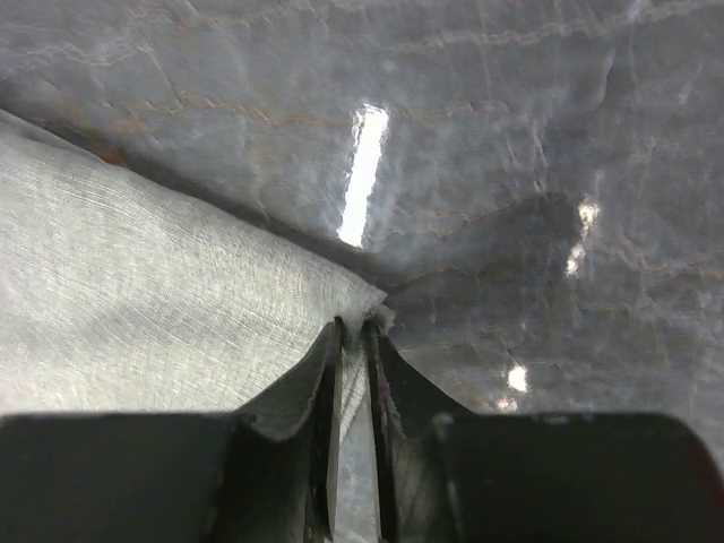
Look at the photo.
Need depth of point (183, 225) from the camera.
=> It's 155 millimetres away.
which of point (170, 39) and point (394, 510) does the camera see from farther away
=> Point (170, 39), by depth.
Find which of point (703, 339) and point (264, 120) lies farther from the camera.
=> Point (264, 120) is farther.
Report the depth value at point (671, 320).
=> 120 millimetres or so.
Can you tell how far point (484, 173) is from the camera?
=> Point (484, 173) sits about 124 millimetres away.
From point (170, 39), how far is point (484, 173)?
=> Looks like 111 millimetres.
Estimate the true distance between point (264, 120) and point (671, 320).
=> About 133 millimetres, straight-line.
